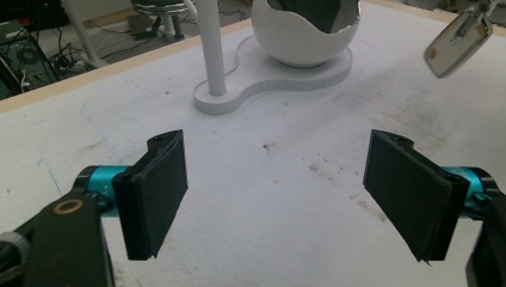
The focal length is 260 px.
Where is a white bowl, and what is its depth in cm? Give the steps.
Pixel: (302, 47)
Opposite edges: (254, 34), (355, 34)
Apparent span = 355 − 254 = 101 px
True span ≈ 12.0 cm
Distance from the camera = focal length × true span ÷ apparent span = 260 × 12.0 ÷ 101 = 30.9 cm
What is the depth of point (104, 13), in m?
1.495
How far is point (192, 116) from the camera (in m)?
0.295
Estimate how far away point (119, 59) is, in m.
1.696
